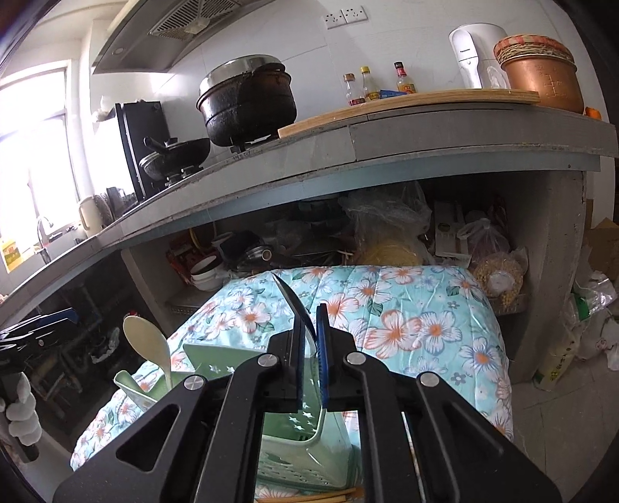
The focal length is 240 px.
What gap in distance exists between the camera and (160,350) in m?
0.186

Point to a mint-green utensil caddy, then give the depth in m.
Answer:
(217,362), 0.169 m

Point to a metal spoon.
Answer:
(292,306)

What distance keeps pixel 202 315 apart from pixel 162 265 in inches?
25.54

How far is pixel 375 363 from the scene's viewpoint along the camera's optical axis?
7.2cm

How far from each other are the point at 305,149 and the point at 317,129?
39 millimetres

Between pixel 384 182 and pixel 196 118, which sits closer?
pixel 384 182

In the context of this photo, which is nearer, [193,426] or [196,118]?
[193,426]

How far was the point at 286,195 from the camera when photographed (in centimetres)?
44.7

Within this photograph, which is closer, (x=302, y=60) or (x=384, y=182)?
(x=384, y=182)

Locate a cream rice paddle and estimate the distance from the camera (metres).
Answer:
[145, 343], 0.181 metres

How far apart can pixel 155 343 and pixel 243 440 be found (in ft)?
0.644

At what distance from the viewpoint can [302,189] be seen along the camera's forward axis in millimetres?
427

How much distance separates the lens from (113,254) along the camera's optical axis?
0.941m

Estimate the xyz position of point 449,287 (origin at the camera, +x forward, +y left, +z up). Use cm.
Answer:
(31.9, -22.1, -5.0)

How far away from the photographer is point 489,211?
58.8 centimetres

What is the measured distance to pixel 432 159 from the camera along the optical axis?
0.314m

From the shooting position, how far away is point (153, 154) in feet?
2.230

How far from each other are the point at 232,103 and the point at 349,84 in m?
0.464

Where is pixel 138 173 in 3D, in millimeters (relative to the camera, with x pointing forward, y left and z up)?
(918, 838, 409)
